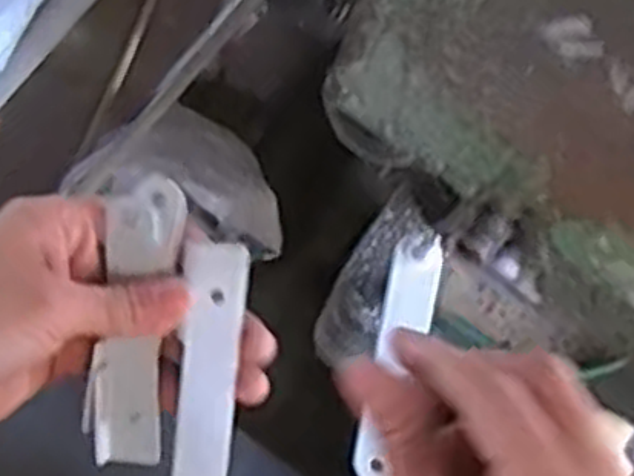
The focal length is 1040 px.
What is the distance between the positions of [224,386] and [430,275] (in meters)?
0.08

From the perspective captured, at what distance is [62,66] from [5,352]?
39.70 inches

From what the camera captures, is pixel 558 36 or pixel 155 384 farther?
pixel 155 384

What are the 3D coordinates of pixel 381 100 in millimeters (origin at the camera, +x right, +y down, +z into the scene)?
(11, -25, 188)

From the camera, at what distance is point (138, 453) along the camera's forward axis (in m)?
0.39

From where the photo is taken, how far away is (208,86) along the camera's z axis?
150.0 centimetres

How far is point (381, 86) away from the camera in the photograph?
0.18 m

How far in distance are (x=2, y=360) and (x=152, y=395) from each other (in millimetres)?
64

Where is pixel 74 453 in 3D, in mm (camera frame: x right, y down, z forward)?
(-299, 267, 1272)

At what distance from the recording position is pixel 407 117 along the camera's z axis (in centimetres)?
18.8

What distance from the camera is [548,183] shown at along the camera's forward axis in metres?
0.18

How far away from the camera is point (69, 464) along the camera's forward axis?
1.27m

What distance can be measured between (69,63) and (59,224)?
0.98 m

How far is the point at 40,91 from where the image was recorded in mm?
1292

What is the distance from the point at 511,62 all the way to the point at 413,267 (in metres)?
0.23

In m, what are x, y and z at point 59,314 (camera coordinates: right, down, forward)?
(-0.087, 0.026, 0.345)

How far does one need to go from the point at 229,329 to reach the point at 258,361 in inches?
0.62

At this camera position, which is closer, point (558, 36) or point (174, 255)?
point (558, 36)

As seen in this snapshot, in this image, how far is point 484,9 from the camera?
0.15 metres

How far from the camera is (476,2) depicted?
0.14 metres
